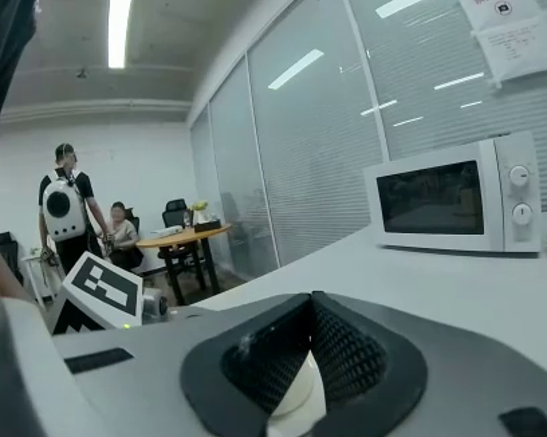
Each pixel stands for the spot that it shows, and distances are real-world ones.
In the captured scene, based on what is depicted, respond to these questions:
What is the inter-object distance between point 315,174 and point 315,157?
0.107 m

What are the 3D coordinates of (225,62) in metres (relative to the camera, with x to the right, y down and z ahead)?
(-0.592, -1.686, 1.871)

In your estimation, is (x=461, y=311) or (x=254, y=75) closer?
(x=461, y=311)

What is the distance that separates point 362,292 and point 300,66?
1328 millimetres

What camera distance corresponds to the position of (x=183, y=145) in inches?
128.88

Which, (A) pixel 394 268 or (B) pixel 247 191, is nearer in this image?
(A) pixel 394 268

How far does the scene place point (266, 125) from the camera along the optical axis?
1.495 metres

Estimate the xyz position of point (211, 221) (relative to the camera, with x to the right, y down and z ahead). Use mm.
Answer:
(-602, 38, 1977)

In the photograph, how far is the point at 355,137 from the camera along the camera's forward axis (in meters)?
0.906

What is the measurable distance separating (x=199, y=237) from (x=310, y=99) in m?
1.411

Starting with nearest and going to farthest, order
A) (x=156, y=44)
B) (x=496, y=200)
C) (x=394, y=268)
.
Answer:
(x=496, y=200), (x=394, y=268), (x=156, y=44)

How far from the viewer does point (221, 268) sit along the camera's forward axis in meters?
3.043

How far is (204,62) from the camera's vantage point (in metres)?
2.368

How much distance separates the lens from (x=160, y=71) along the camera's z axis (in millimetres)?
2737

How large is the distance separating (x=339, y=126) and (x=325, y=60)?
1.369ft

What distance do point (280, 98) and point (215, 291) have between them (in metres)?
1.881

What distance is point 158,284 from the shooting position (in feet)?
8.889

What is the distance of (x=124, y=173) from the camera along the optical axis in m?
2.866

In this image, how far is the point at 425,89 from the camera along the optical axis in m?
0.574

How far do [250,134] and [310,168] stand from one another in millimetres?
789

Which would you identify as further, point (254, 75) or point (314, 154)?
point (254, 75)

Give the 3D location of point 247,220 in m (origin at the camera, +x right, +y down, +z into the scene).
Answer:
(-0.261, 0.022, 2.049)

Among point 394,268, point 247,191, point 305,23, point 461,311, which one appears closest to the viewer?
point 461,311
